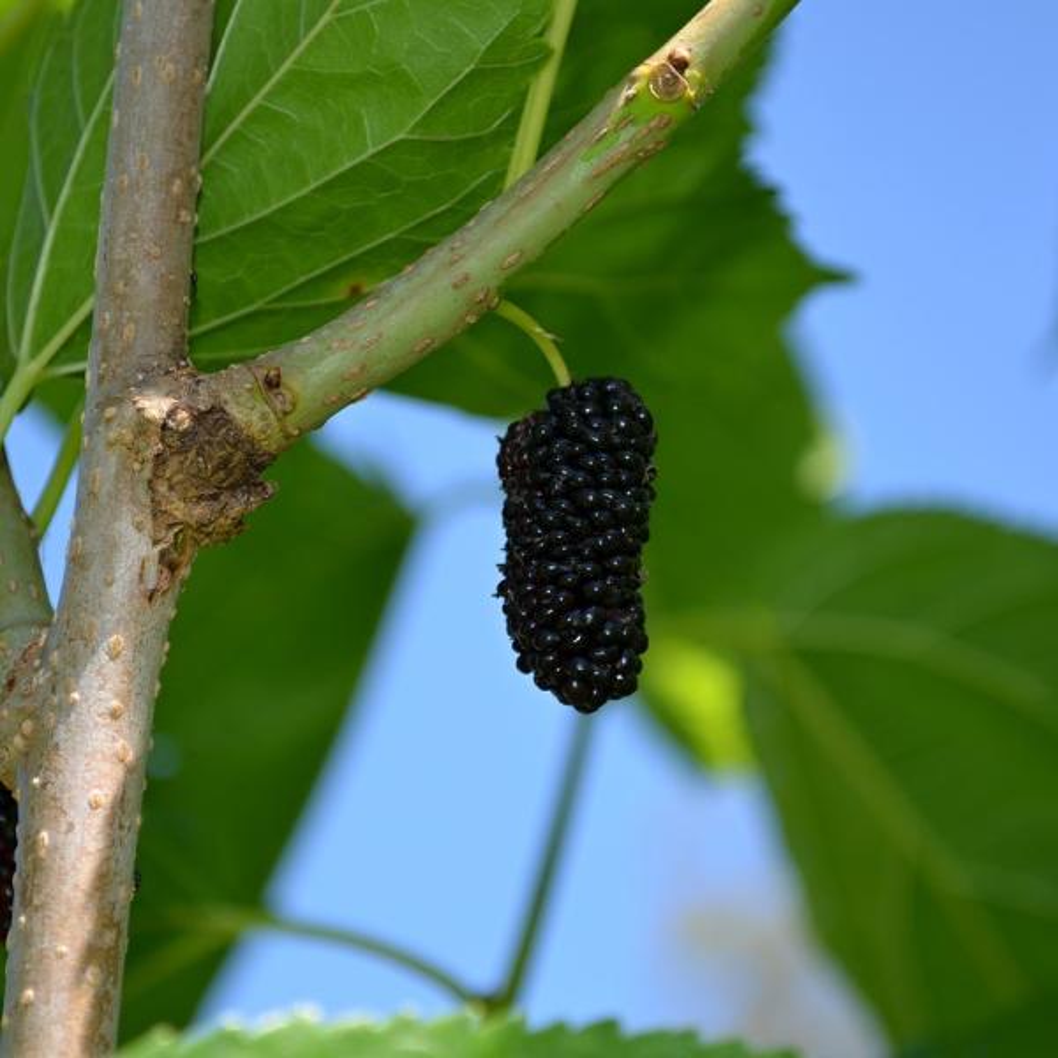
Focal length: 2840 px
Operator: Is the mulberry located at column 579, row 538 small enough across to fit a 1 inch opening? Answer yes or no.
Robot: Yes
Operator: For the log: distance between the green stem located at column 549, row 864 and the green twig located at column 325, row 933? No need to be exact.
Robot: The estimated distance from the green twig located at column 325, row 933 to the green stem located at column 549, row 864 is 1 inch.
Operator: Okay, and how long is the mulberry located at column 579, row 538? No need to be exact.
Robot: From one end to the other, the mulberry located at column 579, row 538 is roughly 1 inch.
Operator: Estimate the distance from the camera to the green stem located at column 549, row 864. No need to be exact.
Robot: Seen from the camera, the green stem located at column 549, row 864 lies at a depth of 12 inches.
